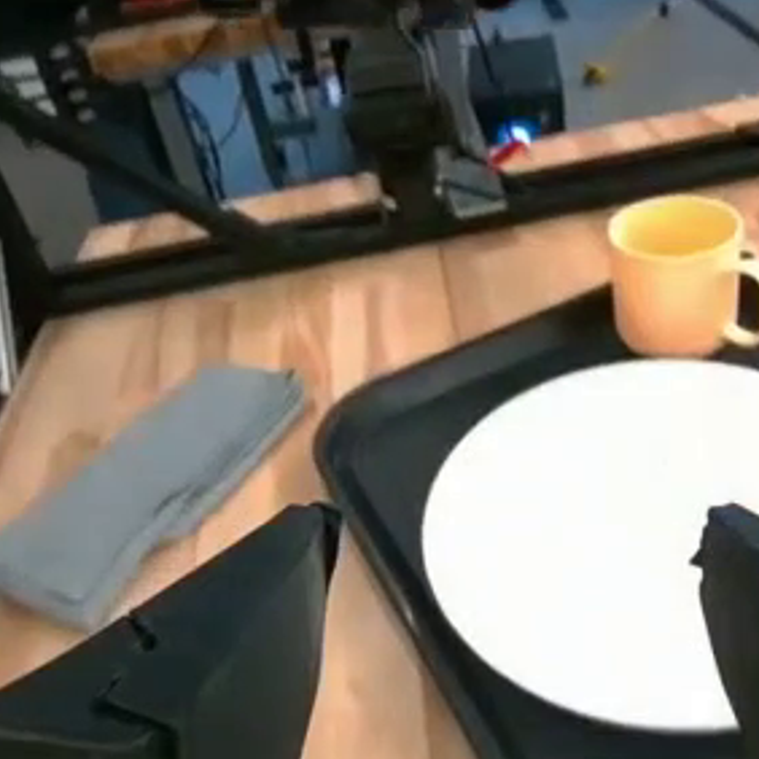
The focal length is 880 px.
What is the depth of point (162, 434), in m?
0.622
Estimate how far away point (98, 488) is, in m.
0.587
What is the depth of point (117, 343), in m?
0.759
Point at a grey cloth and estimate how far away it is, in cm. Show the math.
Position in the image: (135, 501)
Opposite edges: (17, 602), (294, 380)
Size in the image = √((294 - 17)² + (602 - 380)²) = 355 px
Physical size ≈ 23.4 cm
Distance = focal length × physical size / size in the image = 880 × 23.4 / 355 = 58.0 cm
